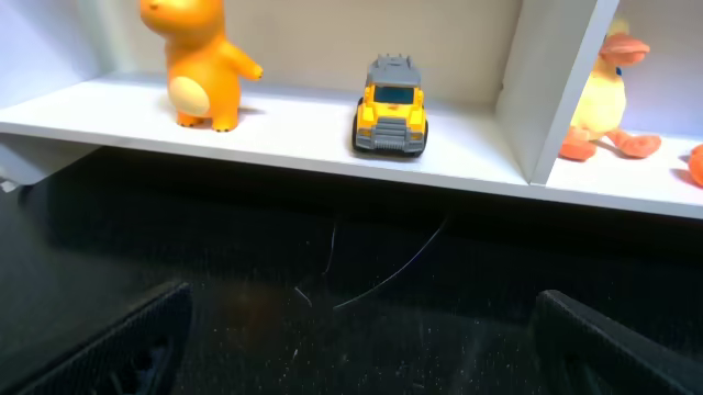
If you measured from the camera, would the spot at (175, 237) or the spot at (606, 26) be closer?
The spot at (606, 26).
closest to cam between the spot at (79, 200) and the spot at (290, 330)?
The spot at (290, 330).
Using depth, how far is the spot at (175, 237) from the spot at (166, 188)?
100 mm.
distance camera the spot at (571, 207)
409 mm.
